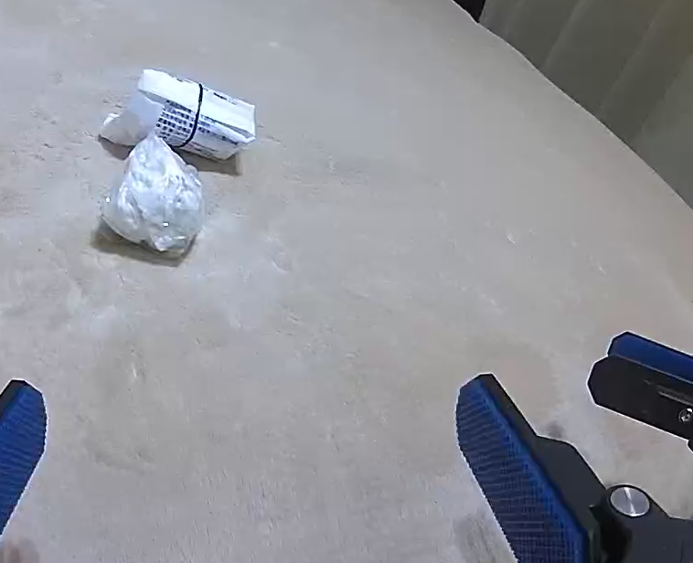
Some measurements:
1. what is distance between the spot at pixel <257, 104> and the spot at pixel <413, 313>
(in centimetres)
20.0 centimetres
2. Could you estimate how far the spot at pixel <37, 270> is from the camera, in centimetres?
21.3 centimetres
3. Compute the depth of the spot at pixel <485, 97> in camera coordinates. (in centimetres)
66.6 centimetres
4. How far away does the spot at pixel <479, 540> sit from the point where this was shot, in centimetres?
23.1 centimetres
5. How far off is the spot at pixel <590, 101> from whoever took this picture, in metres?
1.692 metres
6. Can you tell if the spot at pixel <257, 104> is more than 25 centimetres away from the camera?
yep
